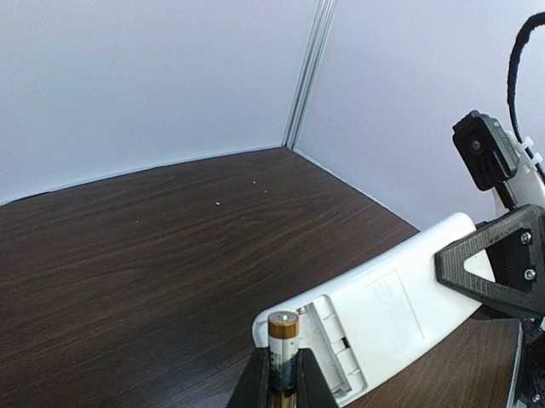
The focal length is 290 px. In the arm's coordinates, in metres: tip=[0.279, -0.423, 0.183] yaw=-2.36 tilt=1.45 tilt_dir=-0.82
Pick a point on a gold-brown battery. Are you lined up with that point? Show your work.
Gold-brown battery: pixel (283, 338)
Spot straight below the gripper: (283, 360)
Error right in the picture ≈ -0.003 m
Error up in the picture ≈ -0.001 m
Picture right, in the arm's axes = (cos(yaw), sin(yaw)) = (cos(-2.36), sin(-2.36)) = (-0.710, -0.704)
Picture up, in the arm's axes = (-sin(yaw), cos(yaw)) = (0.704, -0.710)
Move = error right · picture right + error up · picture up = -0.003 · (-0.710, -0.704) + (-0.001) · (0.704, -0.710) = (0.001, 0.003) m
New position = tip + move = (0.279, -0.423) + (0.001, 0.003) = (0.280, -0.420) m
Length of the move = √(0.001² + 0.003²) = 0.003 m
Lined up (within 0.02 m)? 0.003 < 0.02, so yes
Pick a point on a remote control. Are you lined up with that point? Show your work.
Remote control: pixel (409, 297)
Spot straight below the gripper: (283, 360)
Error right in the picture ≈ 0.056 m
Error up in the picture ≈ 0.028 m
Picture right, in the arm's axes = (cos(yaw), sin(yaw)) = (cos(-2.36), sin(-2.36)) = (-0.710, -0.704)
Picture up, in the arm's axes = (-sin(yaw), cos(yaw)) = (0.704, -0.710)
Move = error right · picture right + error up · picture up = 0.056 · (-0.710, -0.704) + 0.028 · (0.704, -0.710) = (-0.020, -0.059) m
New position = tip + move = (0.279, -0.423) + (-0.020, -0.059) = (0.259, -0.482) m
Length of the move = √((-0.020)² + (-0.059)²) = 0.062 m
Lined up (within 0.02 m)? 0.062 ≥ 0.02, so no
